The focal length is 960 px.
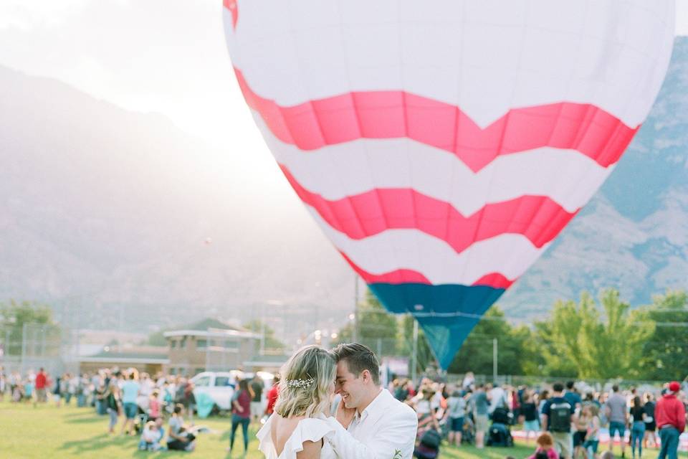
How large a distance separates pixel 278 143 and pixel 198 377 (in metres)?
14.7

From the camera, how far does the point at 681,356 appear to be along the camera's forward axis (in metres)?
71.8

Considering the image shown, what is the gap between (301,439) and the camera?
3547 mm

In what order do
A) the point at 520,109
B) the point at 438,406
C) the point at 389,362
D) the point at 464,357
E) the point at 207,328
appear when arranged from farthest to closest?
the point at 464,357, the point at 207,328, the point at 389,362, the point at 438,406, the point at 520,109

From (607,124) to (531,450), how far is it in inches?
286

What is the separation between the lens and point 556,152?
12883 mm

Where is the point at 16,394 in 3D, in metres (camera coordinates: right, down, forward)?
(-10.70, 5.39, 31.17)

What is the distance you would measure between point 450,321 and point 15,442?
7.70m

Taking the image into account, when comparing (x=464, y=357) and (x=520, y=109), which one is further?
(x=464, y=357)

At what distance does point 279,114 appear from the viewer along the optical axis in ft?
44.1

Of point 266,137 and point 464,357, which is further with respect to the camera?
point 464,357

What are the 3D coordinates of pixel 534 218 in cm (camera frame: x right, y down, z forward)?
(269, -16, 1349)

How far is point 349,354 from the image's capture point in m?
3.91

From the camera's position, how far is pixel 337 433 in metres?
3.56

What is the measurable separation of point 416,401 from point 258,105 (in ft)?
16.8

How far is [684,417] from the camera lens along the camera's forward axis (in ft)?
43.4

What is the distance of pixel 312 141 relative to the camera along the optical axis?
13.2m

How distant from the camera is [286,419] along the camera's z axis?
368 cm

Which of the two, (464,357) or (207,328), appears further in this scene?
(464,357)

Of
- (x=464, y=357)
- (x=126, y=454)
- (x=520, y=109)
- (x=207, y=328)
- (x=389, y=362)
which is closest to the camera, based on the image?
(x=520, y=109)

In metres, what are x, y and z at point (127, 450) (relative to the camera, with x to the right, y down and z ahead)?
(-3.49, 3.57, 15.43)

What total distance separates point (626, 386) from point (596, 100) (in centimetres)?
3680

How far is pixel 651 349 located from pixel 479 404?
58357 millimetres
